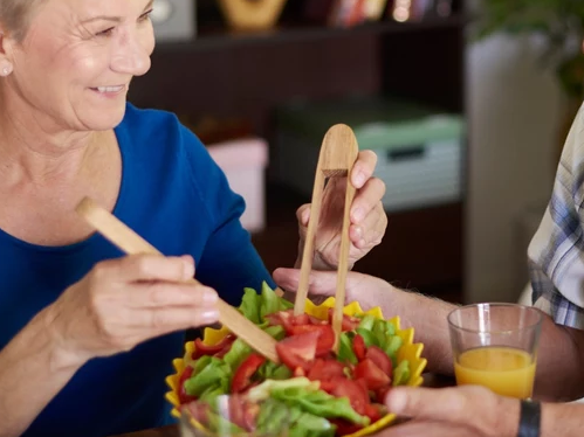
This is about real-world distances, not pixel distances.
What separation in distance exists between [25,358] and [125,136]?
1.63 ft

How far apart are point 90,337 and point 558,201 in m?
0.67

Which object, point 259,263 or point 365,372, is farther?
point 259,263

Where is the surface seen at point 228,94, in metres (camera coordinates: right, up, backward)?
(-0.18, 0.36, -3.86)

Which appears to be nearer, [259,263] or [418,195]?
[259,263]

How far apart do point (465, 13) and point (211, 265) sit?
2.01 metres

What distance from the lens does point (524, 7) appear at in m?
3.81

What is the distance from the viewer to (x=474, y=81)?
414 centimetres

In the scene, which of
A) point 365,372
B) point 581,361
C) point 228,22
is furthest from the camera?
point 228,22

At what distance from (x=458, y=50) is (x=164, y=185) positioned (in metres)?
2.05

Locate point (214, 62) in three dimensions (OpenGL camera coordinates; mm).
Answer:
(-218, 443, -3811)

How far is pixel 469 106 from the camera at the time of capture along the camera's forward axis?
13.6 ft

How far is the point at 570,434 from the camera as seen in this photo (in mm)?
1328

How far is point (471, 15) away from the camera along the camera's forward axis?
372 cm

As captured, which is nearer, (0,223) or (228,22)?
(0,223)

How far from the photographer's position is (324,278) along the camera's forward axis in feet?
5.59

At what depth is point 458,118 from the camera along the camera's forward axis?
12.4 ft

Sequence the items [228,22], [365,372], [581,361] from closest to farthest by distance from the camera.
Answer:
[365,372] → [581,361] → [228,22]

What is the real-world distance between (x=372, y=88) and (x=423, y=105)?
0.23 meters

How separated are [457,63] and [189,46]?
2.71ft

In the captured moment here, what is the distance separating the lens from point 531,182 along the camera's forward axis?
14.1 feet

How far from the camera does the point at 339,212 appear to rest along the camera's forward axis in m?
1.80

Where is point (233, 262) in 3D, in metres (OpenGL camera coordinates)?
(-0.08, -0.06, -1.90)
